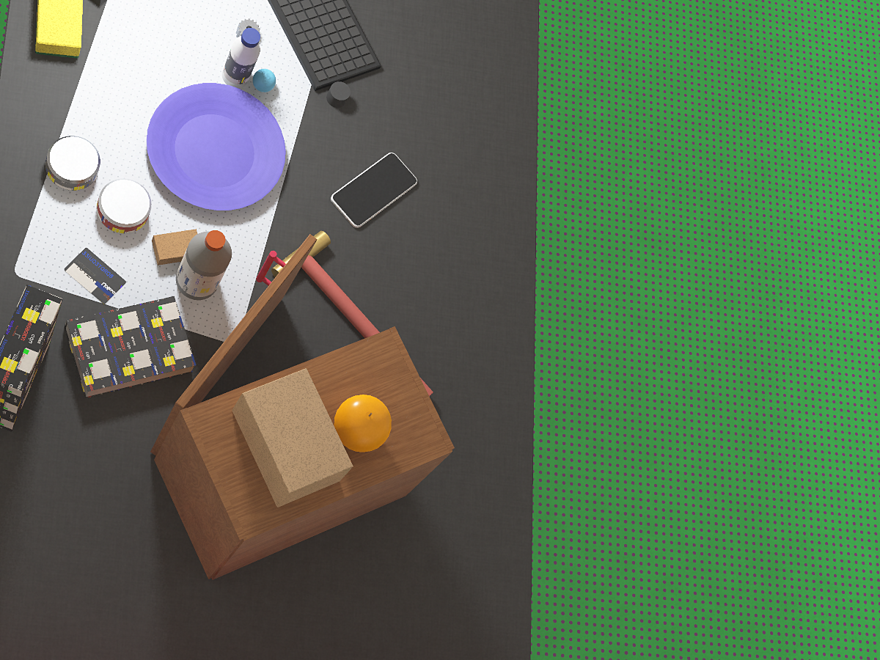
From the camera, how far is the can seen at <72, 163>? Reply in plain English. Its depth is about 2.94 m.
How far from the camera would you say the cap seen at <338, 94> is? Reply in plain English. 3.13 m from the camera.
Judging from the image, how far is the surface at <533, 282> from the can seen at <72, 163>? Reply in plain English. About 0.80 m apart.
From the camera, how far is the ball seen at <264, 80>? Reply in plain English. Maybe 3.09 m.
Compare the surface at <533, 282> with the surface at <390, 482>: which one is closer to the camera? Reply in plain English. The surface at <390, 482>.
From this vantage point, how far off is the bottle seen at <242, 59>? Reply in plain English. 3.02 m from the camera.
